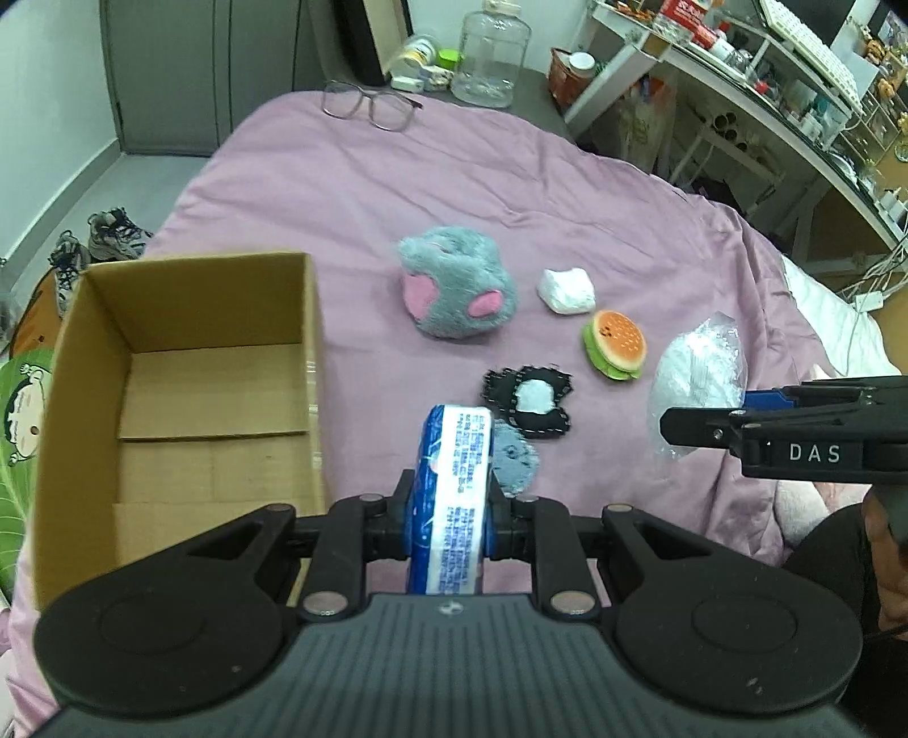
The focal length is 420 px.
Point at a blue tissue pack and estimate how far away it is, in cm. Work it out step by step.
Location: (446, 514)
Edge pixels: (410, 497), (485, 503)
Span in the image = sqrt((485 - 410)^2 + (503 - 497)^2) = 75 px
Real span: about 1.9 cm
Depth = focal length * real span / span in the image = 420 * 1.9 / 75 = 10.6 cm
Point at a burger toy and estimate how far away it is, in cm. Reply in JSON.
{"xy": [613, 339], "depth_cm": 31.9}
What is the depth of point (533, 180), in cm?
47.2
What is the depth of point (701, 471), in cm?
30.3
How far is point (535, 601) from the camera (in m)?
0.061
